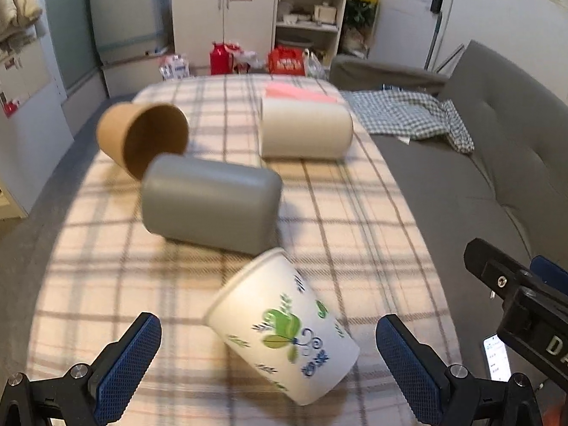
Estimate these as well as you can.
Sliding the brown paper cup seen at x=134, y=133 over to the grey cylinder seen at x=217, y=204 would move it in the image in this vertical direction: down.
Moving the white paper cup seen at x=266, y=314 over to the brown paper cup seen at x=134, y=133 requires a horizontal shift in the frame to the left.
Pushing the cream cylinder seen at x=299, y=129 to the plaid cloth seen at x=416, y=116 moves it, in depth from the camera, farther
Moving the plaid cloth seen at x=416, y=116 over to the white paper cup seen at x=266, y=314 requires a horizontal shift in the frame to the left.
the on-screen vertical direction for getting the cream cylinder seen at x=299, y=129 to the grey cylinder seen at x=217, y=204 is down
